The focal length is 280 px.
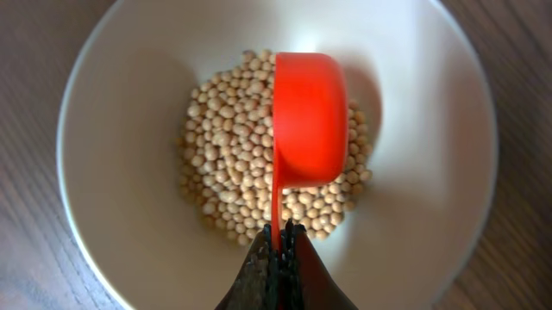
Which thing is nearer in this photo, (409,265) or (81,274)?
(409,265)

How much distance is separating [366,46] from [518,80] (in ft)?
0.44

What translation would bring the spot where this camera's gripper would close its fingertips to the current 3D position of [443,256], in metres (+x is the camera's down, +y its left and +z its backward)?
(0.014, -0.081, -0.038)

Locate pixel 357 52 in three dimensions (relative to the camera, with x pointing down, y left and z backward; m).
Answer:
(-0.058, -0.048, -0.161)

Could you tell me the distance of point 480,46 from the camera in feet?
0.67

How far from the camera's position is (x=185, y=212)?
181mm

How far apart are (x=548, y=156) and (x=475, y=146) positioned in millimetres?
114

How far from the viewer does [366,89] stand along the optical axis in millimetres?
170

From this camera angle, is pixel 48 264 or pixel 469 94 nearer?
pixel 469 94

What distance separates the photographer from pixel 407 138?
0.16 m

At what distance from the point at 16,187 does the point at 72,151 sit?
132 millimetres

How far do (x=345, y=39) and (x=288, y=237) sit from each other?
0.402 ft

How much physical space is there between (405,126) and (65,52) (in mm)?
259

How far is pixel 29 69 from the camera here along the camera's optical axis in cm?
22.2

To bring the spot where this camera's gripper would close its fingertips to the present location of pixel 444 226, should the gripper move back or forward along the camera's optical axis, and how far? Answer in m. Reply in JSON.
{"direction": "forward", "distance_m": 0.045}

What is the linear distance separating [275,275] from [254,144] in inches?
4.59

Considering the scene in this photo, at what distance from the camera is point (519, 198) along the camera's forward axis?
197mm

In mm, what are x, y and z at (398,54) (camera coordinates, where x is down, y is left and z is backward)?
(-53, -67, -150)

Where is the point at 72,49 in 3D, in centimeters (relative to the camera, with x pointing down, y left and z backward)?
(-8.3, 16.0, -22.1)

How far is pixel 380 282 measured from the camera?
144 millimetres

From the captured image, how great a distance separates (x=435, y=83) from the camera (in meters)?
0.14

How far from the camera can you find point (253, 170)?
179mm

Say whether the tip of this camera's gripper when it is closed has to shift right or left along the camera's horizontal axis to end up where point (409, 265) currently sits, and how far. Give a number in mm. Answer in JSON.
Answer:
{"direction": "right", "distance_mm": 69}

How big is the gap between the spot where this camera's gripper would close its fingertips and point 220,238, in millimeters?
93

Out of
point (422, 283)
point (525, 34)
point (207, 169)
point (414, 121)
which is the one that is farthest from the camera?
point (525, 34)

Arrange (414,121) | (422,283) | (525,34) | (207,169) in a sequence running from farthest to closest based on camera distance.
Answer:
1. (525,34)
2. (207,169)
3. (414,121)
4. (422,283)

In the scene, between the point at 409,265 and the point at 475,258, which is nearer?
the point at 409,265
